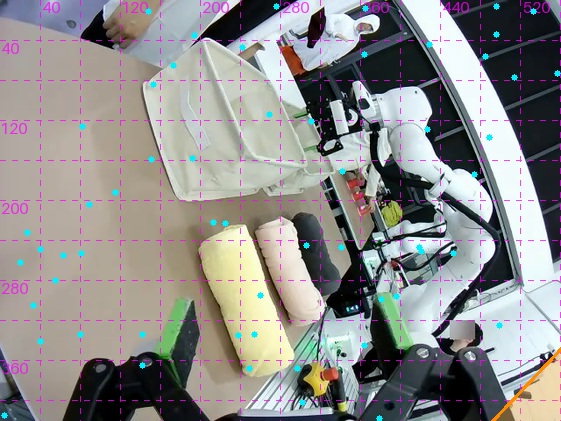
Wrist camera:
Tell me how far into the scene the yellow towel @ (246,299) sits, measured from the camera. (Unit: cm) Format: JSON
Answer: {"result_cm": 42.3}
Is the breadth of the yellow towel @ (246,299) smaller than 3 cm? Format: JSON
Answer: {"result": false}
